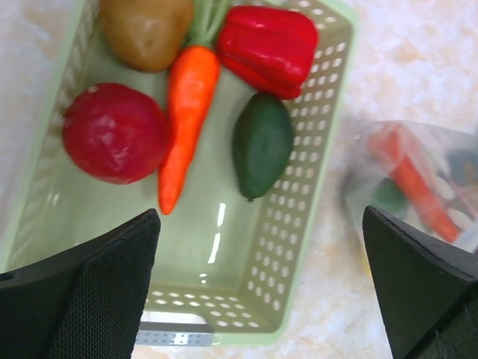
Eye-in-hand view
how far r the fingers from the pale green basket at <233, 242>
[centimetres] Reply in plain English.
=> 20.3 centimetres, roughly.
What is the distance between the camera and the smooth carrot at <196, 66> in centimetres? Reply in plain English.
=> Around 27.6 centimetres.
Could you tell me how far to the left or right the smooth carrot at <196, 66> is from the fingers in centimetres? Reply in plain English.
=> Roughly 5.5 centimetres left.
